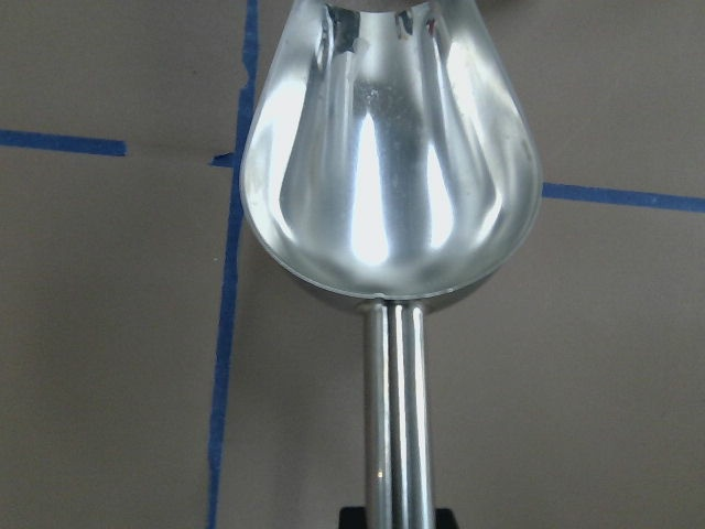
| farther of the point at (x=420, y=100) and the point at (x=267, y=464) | The point at (x=267, y=464) |
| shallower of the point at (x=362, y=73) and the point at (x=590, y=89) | The point at (x=362, y=73) |
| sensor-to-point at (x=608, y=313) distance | 14 inches |
